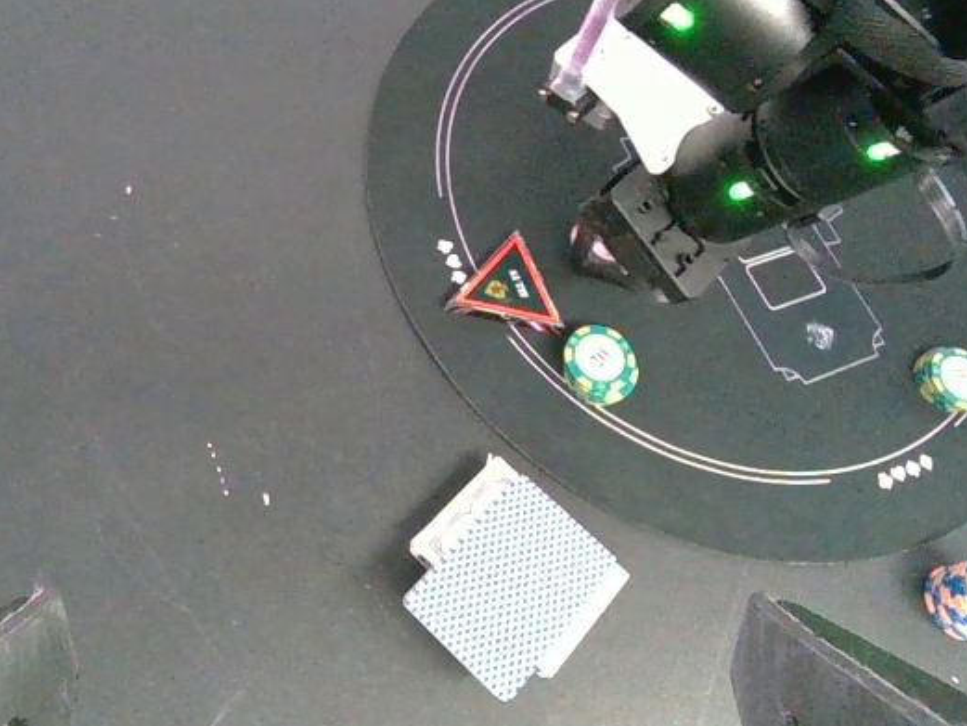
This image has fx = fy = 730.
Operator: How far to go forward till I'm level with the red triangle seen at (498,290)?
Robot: 332 mm or so.
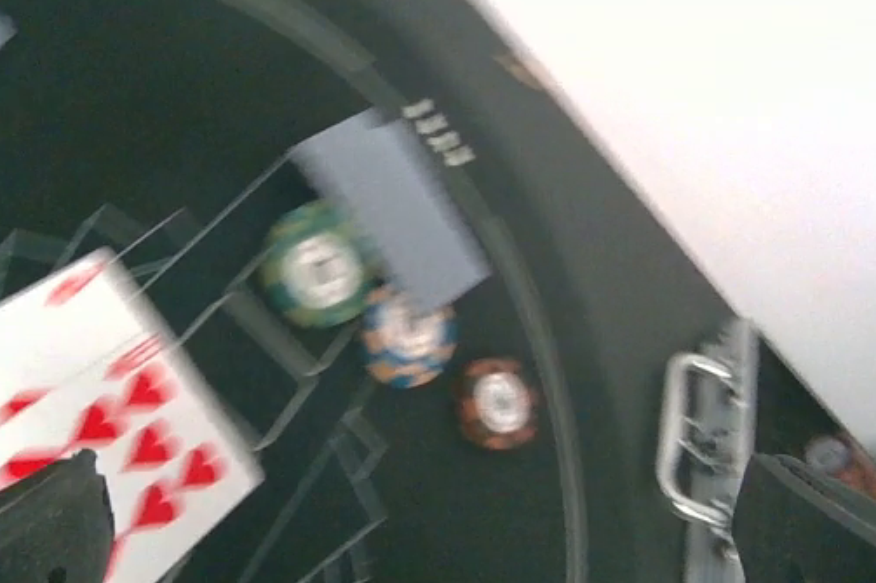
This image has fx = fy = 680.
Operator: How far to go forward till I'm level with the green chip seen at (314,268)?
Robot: 148 mm or so.
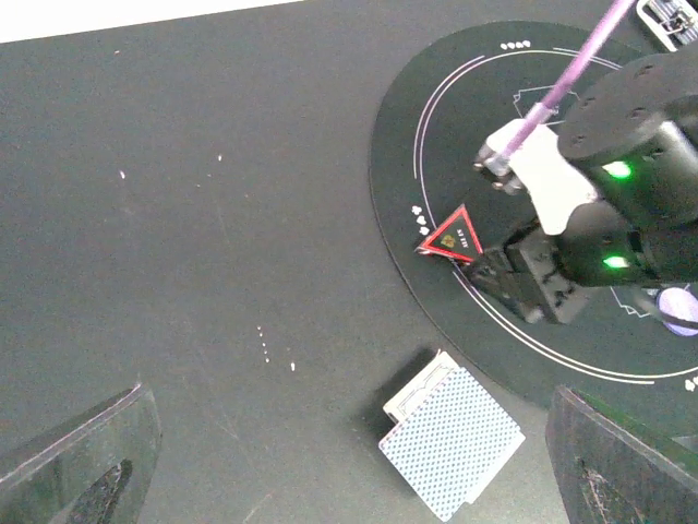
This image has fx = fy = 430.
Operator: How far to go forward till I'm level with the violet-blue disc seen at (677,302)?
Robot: 280 mm or so.
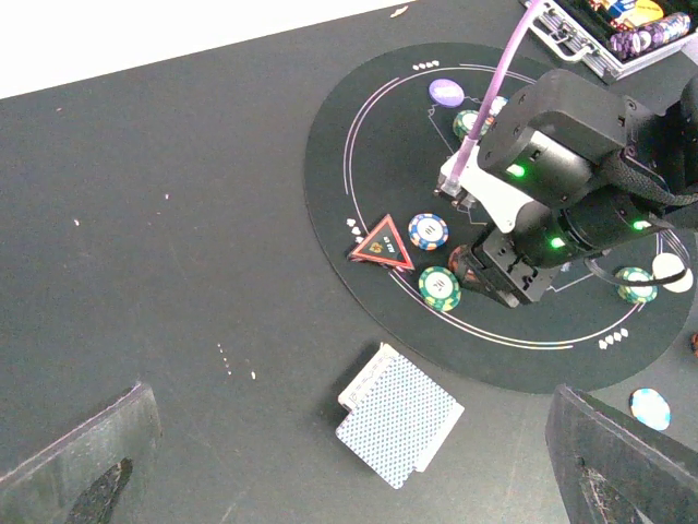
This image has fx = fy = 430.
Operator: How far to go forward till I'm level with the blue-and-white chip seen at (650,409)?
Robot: 247 mm or so.
